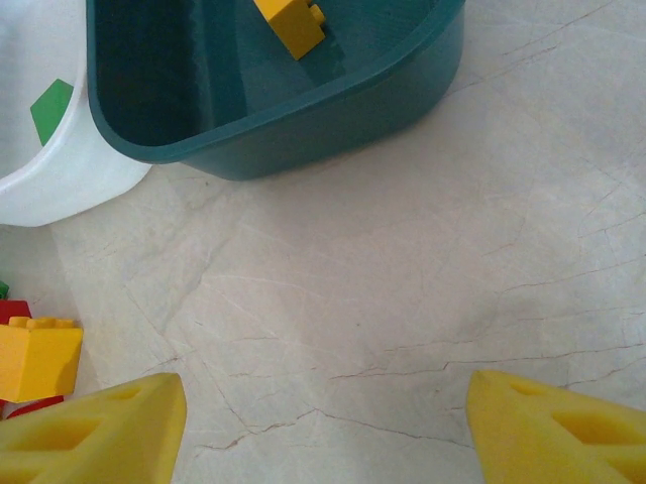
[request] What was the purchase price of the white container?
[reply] The photo does not show this.
[request] Can you estimate how far the teal tub located at 304,132 is from the surface at 611,360?
[reply] 136 millimetres
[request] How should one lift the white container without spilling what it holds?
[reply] Hold it securely by opposite sides of the rim and keep it level while lifting.
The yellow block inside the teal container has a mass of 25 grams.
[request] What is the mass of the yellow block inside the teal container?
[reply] 25 grams.
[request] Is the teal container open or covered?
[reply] It is open.
